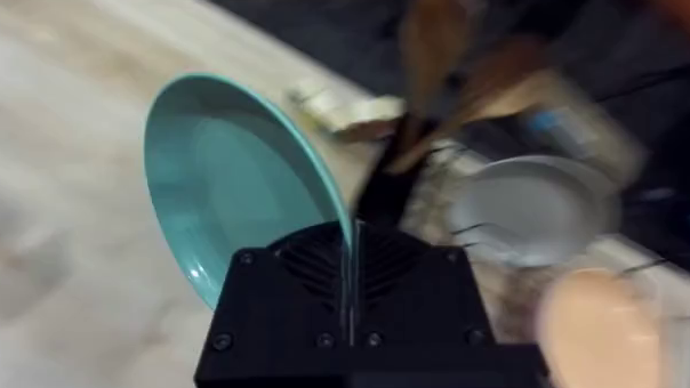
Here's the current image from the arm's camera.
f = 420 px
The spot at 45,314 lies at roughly 41.0 cm from the camera.
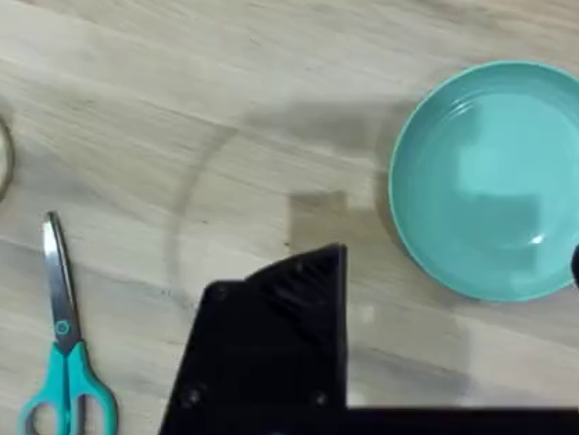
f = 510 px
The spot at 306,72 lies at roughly 39.5 cm from the camera.
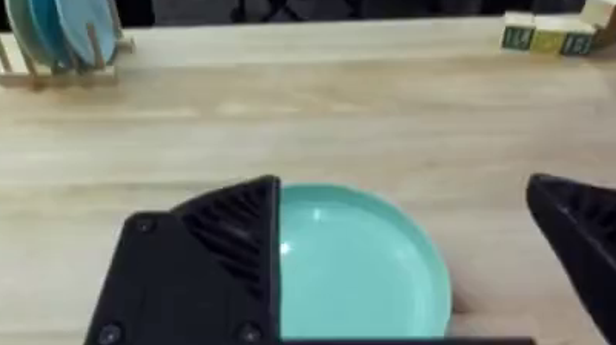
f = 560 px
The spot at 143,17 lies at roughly 142.1 cm from the camera.
